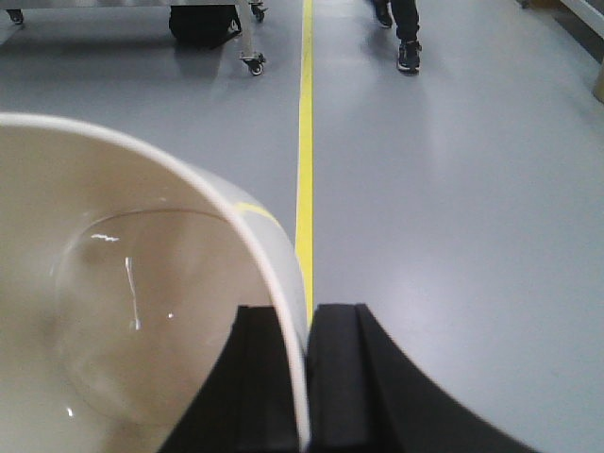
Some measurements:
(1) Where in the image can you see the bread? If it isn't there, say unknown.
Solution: unknown
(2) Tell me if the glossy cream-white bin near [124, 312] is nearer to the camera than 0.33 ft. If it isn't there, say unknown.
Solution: No.
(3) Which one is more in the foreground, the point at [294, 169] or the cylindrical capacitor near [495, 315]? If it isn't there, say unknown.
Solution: unknown
